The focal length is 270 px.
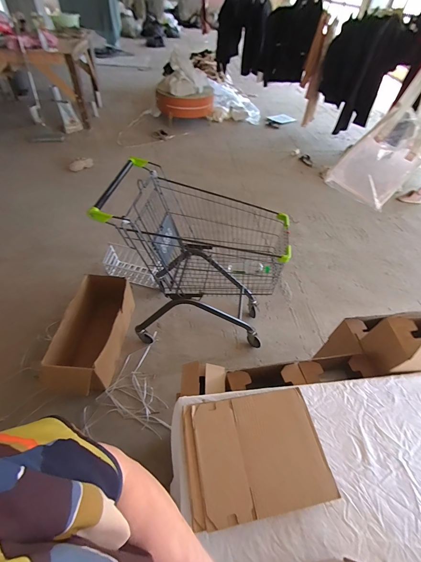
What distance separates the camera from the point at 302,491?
582mm

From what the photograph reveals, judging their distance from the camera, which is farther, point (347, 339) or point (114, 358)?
point (114, 358)

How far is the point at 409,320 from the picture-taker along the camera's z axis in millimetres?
803

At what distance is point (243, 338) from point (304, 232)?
124.7cm

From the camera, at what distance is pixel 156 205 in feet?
4.164

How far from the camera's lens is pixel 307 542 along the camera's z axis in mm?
564

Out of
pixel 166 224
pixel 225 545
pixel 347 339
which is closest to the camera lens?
pixel 225 545

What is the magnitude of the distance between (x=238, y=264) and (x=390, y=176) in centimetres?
70.4

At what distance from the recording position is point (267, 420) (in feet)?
2.177

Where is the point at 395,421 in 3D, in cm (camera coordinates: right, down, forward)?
(48.7, 36.9, 71.8)

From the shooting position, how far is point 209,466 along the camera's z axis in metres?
0.614

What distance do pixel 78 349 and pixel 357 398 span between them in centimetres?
158.3

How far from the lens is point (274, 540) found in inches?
22.10

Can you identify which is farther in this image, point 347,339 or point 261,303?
point 261,303

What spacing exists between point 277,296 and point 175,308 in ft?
2.345

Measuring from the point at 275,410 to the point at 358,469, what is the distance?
22.6cm

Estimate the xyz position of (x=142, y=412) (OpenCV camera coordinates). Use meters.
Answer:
(-0.347, 0.670, 1.389)

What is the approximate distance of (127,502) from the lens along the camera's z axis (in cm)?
33.2

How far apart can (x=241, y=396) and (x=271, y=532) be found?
270 millimetres

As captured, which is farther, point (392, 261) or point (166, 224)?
point (392, 261)

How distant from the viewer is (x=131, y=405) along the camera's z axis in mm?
1421

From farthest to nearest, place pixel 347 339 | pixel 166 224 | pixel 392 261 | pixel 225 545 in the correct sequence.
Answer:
pixel 392 261 → pixel 166 224 → pixel 347 339 → pixel 225 545

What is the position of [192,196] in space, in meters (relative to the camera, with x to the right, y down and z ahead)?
(-0.087, -0.413, 1.330)
